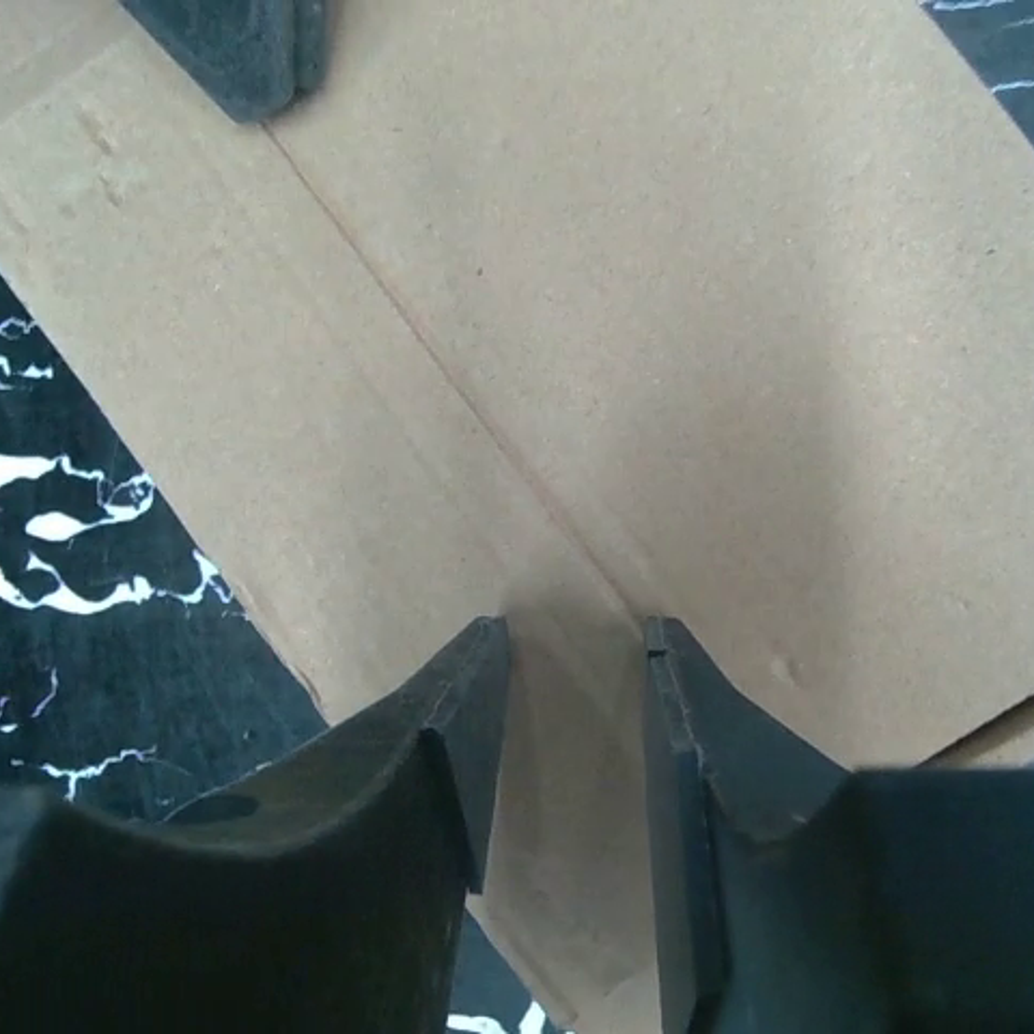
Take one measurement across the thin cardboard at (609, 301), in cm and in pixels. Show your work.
True size ≈ 14.2 cm
Edges: (229, 581), (953, 49)
Apparent size = √((953 - 229)² + (581 - 49)²) = 898 px
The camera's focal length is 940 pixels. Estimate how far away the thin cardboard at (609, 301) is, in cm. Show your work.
Distance from the camera = focal length × true size / apparent size = 940 × 14.2 / 898 = 14.9 cm
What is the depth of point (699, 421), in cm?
14.7
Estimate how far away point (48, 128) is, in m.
0.151
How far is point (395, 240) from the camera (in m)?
0.150
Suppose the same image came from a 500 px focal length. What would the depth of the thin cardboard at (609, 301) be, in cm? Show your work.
Distance from the camera = focal length × true size / apparent size = 500 × 14.2 / 898 = 7.9 cm
